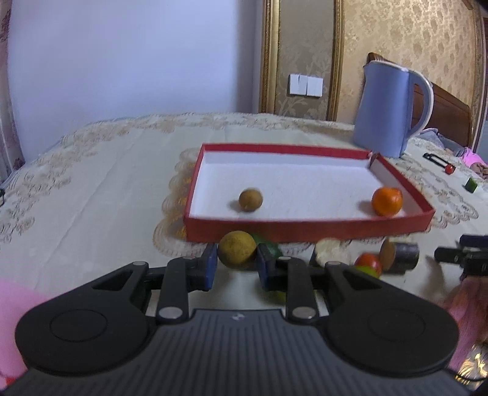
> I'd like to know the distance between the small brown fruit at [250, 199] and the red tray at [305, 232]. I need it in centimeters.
7.1 cm
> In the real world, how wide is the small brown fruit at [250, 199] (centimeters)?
2.7 cm
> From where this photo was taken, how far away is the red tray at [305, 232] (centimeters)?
20.6 cm
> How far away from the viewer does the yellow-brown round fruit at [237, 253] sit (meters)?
0.145 m
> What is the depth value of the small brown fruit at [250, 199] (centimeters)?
24.6 cm
